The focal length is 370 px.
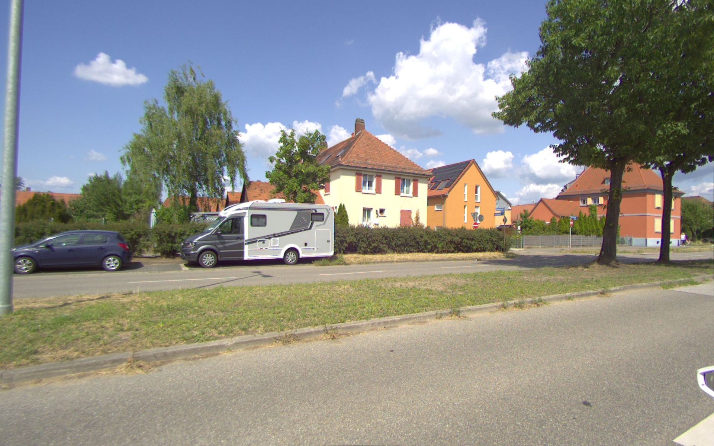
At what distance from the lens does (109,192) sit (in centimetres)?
4137

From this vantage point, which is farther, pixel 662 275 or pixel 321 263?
pixel 321 263

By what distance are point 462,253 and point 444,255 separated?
1607 mm

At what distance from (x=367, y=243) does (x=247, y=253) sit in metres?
7.84

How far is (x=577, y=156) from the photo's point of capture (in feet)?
45.0

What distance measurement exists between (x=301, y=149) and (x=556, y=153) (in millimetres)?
12825

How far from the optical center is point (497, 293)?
7443 millimetres

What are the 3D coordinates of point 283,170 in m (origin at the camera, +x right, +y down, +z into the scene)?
(-4.38, -3.08, 21.08)

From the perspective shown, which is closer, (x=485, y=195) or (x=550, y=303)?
(x=550, y=303)

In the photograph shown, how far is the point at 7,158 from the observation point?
16.5 feet

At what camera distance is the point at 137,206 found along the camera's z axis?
2518cm

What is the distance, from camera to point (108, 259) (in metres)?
13.8

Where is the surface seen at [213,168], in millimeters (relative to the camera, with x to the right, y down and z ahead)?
(-11566, -4330, 28951)

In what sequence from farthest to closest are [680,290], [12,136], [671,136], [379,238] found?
1. [379,238]
2. [671,136]
3. [680,290]
4. [12,136]

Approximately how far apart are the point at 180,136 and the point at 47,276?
16.6 meters

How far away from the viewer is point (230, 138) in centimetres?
3160

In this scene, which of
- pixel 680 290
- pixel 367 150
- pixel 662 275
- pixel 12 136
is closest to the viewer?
pixel 12 136

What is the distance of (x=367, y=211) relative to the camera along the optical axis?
101 ft

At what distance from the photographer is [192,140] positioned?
26231mm

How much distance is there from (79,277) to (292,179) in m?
10.7

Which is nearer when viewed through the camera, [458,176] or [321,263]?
[321,263]

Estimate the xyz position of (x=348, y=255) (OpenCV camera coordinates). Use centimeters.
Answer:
(-59, 150, 1906)

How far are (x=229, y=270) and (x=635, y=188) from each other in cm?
4748
